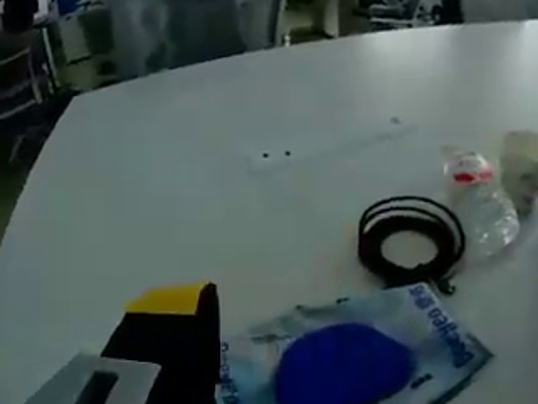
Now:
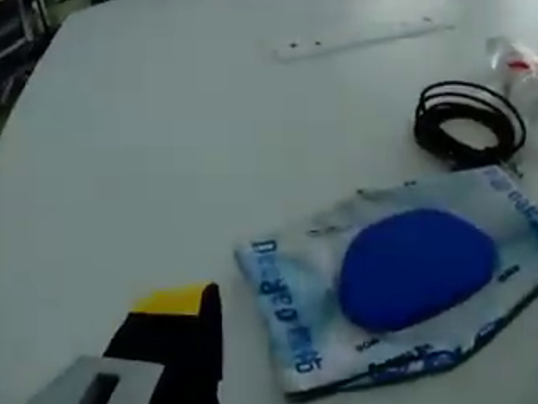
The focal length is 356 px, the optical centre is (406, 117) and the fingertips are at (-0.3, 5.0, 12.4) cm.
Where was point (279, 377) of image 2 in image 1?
out of view
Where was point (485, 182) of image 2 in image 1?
[410, 300]
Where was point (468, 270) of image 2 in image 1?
[384, 377]
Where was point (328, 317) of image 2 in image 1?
out of view
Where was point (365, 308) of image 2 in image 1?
[295, 401]
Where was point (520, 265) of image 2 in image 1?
[432, 374]
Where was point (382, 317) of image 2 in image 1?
out of view
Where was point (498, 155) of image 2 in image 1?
[428, 273]
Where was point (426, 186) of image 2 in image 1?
[356, 302]
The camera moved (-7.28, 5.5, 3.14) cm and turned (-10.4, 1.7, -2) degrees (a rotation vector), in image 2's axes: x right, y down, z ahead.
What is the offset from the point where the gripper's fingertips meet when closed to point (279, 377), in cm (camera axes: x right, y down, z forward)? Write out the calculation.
Match in image 1: out of view, so can't triangulate
Depth by eye: about 16.3 cm
Right of the camera: about -7.7 cm
Down from the camera: about 15.8 cm
Offset = (right, down, depth) - fingertips = (-7.7, 15.8, 16.3) - (-0.3, 5.0, 12.4) = (-7.4, 10.8, 3.9) cm
Would the fingertips close on that exact spot? no
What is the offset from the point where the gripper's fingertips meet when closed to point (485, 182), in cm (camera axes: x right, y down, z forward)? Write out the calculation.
Match in image 1: (410, 300)
Lens distortion: noticeable, but triangulation still works here
With the camera's turn undone = (410, 300) rotated by (10.4, -1.7, 2) degrees = (395, 224)
Parallax in x = 395 - 485 = -90 px
Pixels from centre = 395 - 406 = -11 px
Depth = (focal length * move right - pixels from centre * move ahead) / parallax = (356 * (-7.28) - (-11) * 3.14) / (-90) = (-2591.68 - (-34.54)) / (-90) = -2557.14 / (-90) = 28.4 cm
Right of the camera: about 6.5 cm
Down from the camera: about 5.4 cm
Offset = (right, down, depth) - fingertips = (6.5, 5.4, 28.4) - (-0.3, 5.0, 12.4) = (6.8, 0.4, 16.0) cm
Would the fingertips close on that exact spot? no
